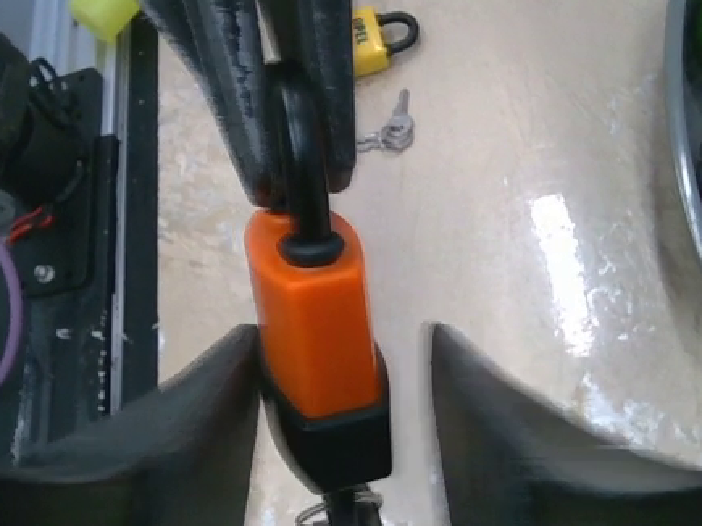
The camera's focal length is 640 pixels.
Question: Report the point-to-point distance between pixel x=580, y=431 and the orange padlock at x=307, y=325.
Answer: Roughly 4.2 centimeters

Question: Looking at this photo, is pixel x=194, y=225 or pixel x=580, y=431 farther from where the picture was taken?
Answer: Pixel x=194, y=225

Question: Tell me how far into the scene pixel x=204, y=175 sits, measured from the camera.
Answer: Roughly 47.6 centimeters

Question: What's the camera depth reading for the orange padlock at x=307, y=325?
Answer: Roughly 9.9 centimeters

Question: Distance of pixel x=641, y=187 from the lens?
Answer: Roughly 38.0 centimeters

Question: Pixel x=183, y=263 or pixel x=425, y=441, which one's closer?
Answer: Pixel x=425, y=441

